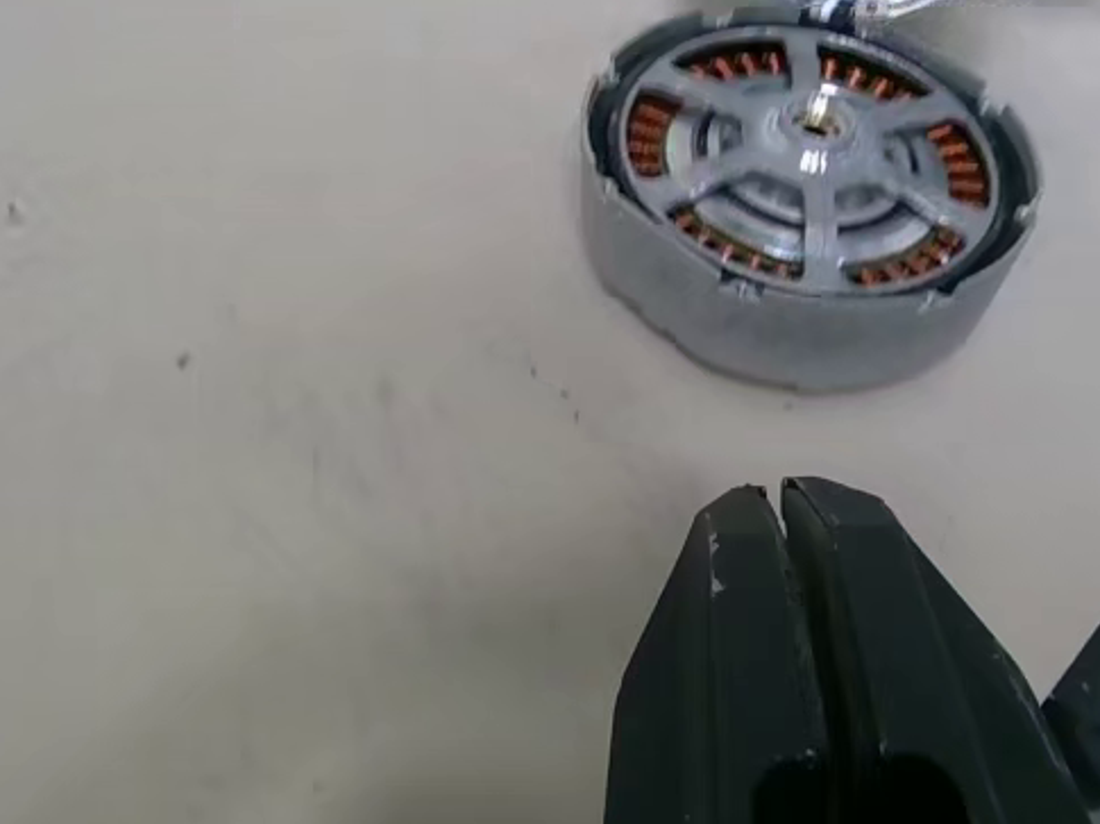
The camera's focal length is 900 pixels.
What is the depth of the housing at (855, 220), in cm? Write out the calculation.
Real size: about 8.1 cm
Opposite edges: (583, 136), (1008, 267)
Size in the image = sqrt((1008 - 583)^2 + (267 - 136)^2) = 445 px
Distance from the camera = focal length * real size / size in the image = 900 * 8.1 / 445 = 16.4 cm
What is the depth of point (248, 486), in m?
0.141
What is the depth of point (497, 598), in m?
0.136
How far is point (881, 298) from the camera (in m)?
0.151
